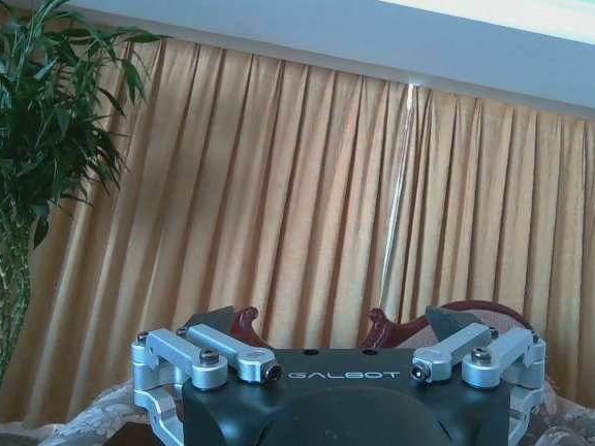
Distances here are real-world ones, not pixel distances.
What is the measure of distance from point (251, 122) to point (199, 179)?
458 millimetres

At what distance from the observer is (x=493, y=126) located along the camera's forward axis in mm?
2572

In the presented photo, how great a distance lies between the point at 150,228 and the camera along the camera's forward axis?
2.332 metres

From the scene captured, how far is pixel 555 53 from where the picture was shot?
1.845 meters

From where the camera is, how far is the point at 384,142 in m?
2.463

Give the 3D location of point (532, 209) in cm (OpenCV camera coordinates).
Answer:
(148.1, -8.8, 250.8)

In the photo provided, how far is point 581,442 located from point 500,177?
1661 mm

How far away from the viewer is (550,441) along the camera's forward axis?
4.411 feet

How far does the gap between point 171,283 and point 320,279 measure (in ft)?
2.761

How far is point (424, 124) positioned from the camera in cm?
252.8

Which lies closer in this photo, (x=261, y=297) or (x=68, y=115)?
(x=68, y=115)

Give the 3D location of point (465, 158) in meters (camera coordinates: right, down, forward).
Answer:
(1.060, -0.408, 2.532)

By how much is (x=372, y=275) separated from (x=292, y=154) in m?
0.852

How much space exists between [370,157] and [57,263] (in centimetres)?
187.4

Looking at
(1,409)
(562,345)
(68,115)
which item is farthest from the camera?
(562,345)

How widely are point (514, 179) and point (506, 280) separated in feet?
2.114

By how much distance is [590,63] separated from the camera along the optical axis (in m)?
1.877

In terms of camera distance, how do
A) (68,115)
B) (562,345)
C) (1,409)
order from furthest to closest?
(562,345) → (1,409) → (68,115)

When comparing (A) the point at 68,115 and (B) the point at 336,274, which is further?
(B) the point at 336,274

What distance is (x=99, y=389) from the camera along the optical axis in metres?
2.162

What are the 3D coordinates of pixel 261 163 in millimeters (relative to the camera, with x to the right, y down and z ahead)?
(-210, -351, 2416)

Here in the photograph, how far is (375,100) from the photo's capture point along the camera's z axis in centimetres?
250.5
